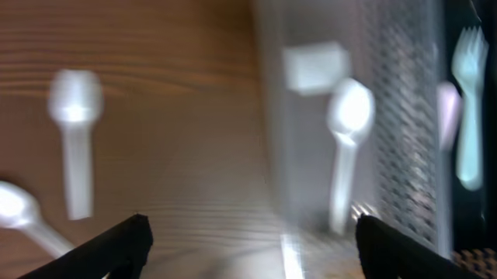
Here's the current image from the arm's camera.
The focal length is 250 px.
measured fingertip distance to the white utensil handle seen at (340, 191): 21.9 centimetres
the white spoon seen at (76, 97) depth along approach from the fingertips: 19.9 centimetres
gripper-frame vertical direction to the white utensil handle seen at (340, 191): down
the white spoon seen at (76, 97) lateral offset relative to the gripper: left by 19.3 centimetres
